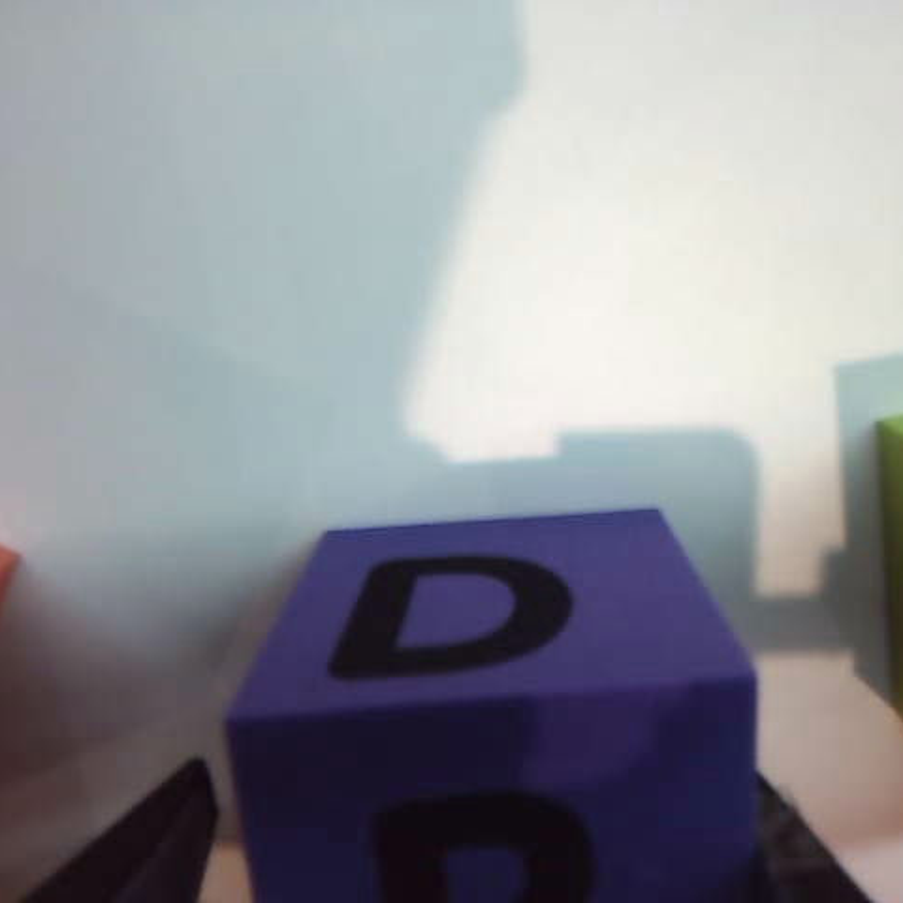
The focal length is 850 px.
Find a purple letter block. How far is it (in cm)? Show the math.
Location: (484, 659)
Edges: (234, 706), (755, 706)
Apparent span = 755 - 234 = 521 px
Actual span ≈ 5.0 cm
Distance = focal length * actual span / apparent span = 850 * 5.0 / 521 = 8.2 cm
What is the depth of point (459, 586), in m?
0.104
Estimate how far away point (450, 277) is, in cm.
11.8
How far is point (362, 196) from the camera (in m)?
0.114
